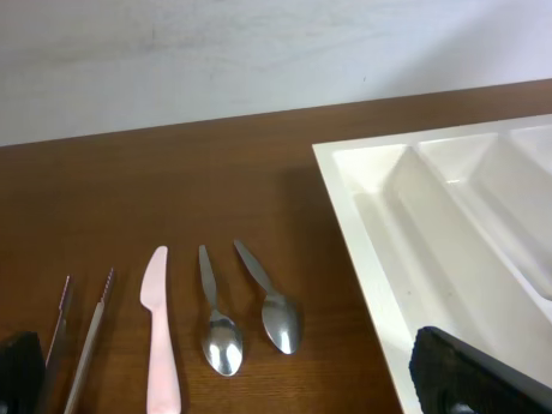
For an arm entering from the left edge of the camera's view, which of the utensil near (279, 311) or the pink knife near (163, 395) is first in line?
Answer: The pink knife.
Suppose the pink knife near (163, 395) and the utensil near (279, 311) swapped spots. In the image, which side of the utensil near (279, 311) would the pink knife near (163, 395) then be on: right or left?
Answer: Right.
